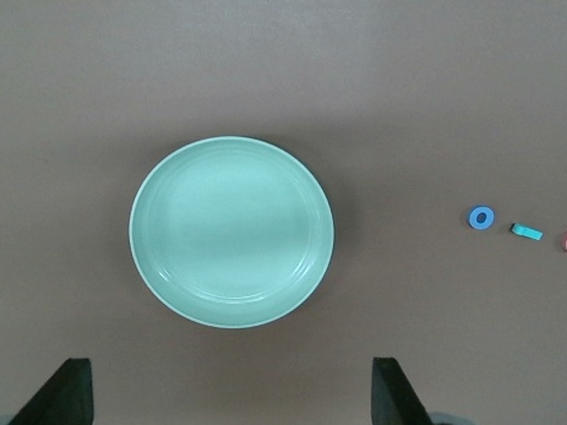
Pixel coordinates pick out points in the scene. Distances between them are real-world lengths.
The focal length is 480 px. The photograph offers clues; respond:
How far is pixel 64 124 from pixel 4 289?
0.194 m

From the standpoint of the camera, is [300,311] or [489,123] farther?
[300,311]

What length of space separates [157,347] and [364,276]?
0.783 feet

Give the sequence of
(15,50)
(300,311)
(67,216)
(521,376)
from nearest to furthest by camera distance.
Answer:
(15,50)
(67,216)
(300,311)
(521,376)

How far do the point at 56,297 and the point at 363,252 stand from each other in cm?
32.9

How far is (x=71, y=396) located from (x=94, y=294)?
395 mm

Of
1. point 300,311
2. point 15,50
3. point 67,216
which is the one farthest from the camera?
point 300,311

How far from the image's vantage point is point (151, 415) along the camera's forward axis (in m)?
0.549

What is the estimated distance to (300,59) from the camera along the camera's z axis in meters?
0.441

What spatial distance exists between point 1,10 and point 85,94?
0.104 metres

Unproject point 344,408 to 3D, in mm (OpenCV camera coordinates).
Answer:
(69, 224, 557)

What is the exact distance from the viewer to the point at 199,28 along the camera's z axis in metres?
0.428

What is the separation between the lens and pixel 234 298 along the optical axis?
1.646 ft

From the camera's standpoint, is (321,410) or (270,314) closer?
(270,314)

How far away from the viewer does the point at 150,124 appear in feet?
1.483

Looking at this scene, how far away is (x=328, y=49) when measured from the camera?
43.9cm

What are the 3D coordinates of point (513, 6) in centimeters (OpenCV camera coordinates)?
(21.2, -19.0, 43.5)

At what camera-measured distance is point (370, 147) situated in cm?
46.9

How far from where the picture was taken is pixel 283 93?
45.0cm

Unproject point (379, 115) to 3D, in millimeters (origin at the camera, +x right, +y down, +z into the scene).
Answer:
(92, -94, 460)

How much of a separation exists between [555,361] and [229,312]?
371 mm

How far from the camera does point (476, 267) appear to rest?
51.2 centimetres

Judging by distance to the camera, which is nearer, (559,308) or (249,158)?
(249,158)
